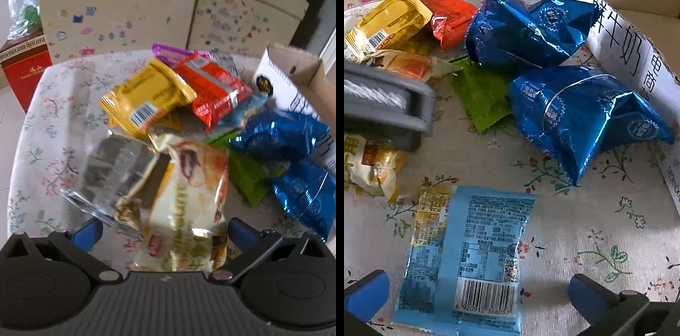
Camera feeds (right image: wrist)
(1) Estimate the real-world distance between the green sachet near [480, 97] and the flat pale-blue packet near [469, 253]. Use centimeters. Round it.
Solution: 11 cm.
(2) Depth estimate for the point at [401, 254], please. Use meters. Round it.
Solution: 0.15 m.
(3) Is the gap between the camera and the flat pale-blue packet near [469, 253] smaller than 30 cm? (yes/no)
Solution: Yes.
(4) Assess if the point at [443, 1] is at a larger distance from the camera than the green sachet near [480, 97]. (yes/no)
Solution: Yes.
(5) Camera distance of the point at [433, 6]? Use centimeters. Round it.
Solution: 23 cm.
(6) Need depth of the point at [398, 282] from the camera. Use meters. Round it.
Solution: 0.14 m.
